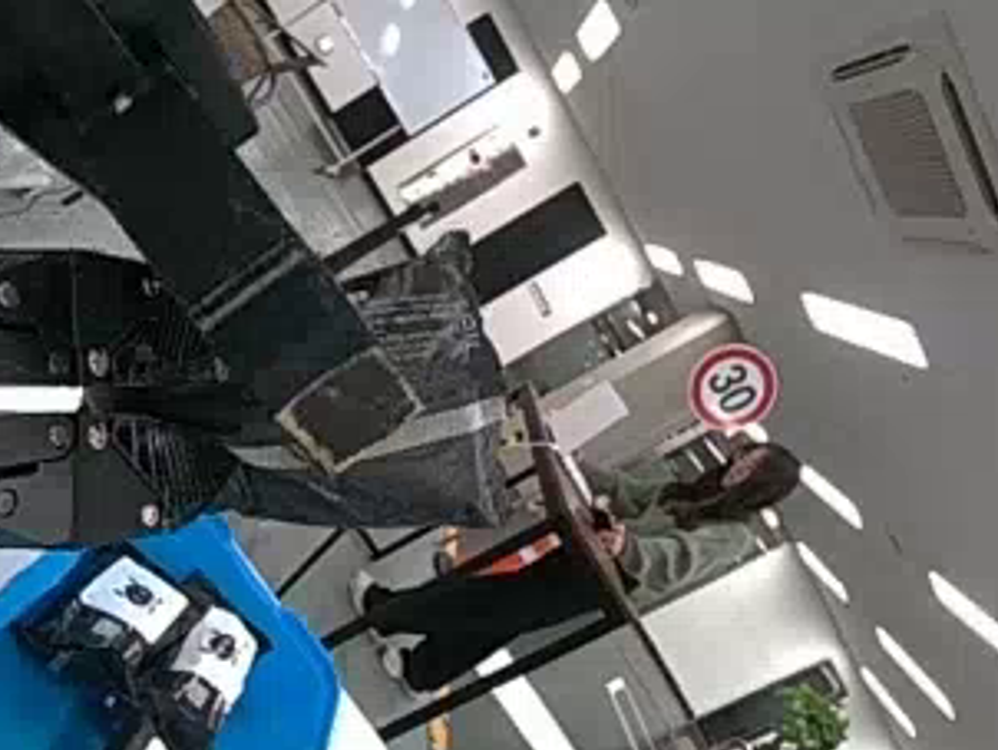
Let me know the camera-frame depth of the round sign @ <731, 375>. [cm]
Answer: 373
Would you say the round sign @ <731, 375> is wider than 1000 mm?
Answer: no
